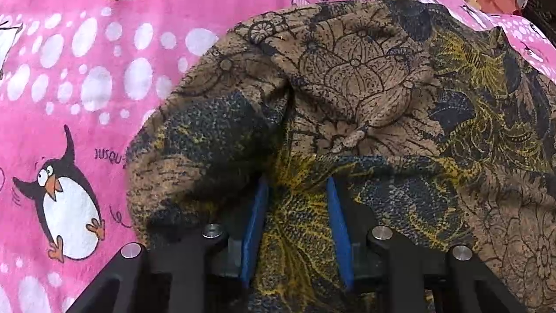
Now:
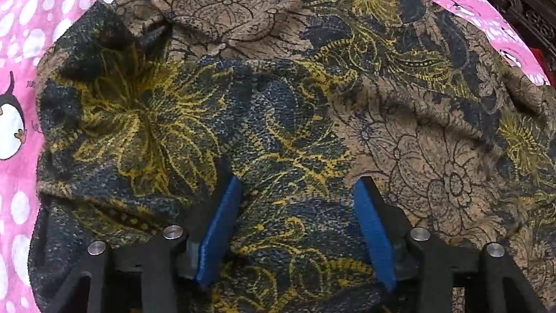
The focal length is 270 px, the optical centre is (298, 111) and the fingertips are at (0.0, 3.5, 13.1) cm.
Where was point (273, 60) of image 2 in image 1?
[412, 157]
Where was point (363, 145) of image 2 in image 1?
[486, 234]
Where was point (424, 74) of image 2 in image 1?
[523, 150]
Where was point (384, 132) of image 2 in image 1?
[499, 218]
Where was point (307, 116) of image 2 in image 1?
[443, 209]
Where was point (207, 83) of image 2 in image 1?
[341, 181]
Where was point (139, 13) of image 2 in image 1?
[252, 70]
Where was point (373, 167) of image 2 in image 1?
[492, 254]
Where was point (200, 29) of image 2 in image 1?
[334, 105]
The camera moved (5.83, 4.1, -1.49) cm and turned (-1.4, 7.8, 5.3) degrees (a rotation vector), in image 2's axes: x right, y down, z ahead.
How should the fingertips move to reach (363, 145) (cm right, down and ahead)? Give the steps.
In image 1: (486, 234)
Lens distortion: too large to triangulate
Depth ≈ 14.3 cm
Right of the camera ≈ 3.6 cm
Down from the camera ≈ 1.9 cm
Offset = (right, down, depth) - fingertips = (3.6, 1.9, 14.3) - (0.0, 3.5, 13.1) = (3.6, -1.6, 1.2) cm
If I closed now, would that point be between the fingertips? no
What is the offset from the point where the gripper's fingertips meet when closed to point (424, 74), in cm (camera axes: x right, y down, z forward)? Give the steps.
In image 1: (523, 150)
Lens distortion: too large to triangulate
Depth ≈ 19.7 cm
Right of the camera ≈ 10.1 cm
Down from the camera ≈ -2.9 cm
Offset = (right, down, depth) - fingertips = (10.1, -2.9, 19.7) - (0.0, 3.5, 13.1) = (10.1, -6.4, 6.6) cm
If I closed now, would that point be between the fingertips? no
